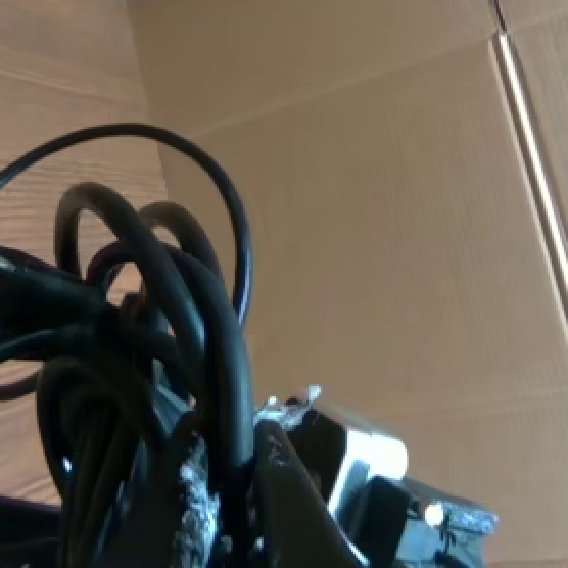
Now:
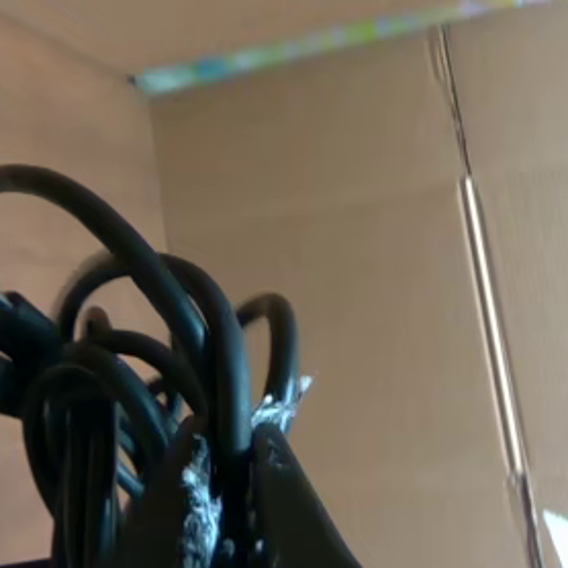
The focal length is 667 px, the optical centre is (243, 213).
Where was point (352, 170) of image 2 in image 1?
[361, 45]
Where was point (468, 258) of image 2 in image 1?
[510, 130]
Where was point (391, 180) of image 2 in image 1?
[408, 50]
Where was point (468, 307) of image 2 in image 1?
[515, 189]
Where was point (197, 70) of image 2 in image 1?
out of view
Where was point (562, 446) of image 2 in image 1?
out of view
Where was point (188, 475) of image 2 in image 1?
on the gripper
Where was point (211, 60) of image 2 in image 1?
out of view
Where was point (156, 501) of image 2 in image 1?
on the gripper
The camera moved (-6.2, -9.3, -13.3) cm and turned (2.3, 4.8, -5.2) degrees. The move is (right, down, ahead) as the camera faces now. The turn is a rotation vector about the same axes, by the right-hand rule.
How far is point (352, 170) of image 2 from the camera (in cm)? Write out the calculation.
Same point in image 1: (361, 45)
Lens distortion: small
With the camera's turn undone = (361, 45) rotated by (-2.3, -4.8, 5.2) degrees = (317, 84)
Parallax in y = 84 - 170 = -86 px
Pixels from centre = 84 - 213 = -129 px
Depth = (focal length × move down - pixels from centre × move ahead) / parallax = (667 × (-9.3) - (-129) × (-13.3)) / (-86) = (-6203.1 - 1715.7) / (-86) = -7918.8 / (-86) = 92.1 cm
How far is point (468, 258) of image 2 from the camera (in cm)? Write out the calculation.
Same point in image 1: (510, 130)
Lens distortion: small
With the camera's turn undone = (510, 130) rotated by (-2.3, -4.8, 5.2) degrees = (451, 180)
Parallax in y = 180 - 258 = -78 px
Pixels from centre = 180 - 213 = -33 px
Depth = (focal length × move down - pixels from centre × move ahead) / parallax = (667 × (-9.3) - (-33) × (-13.3)) / (-78) = (-6203.1 - 438.9) / (-78) = -6642 / (-78) = 85.2 cm
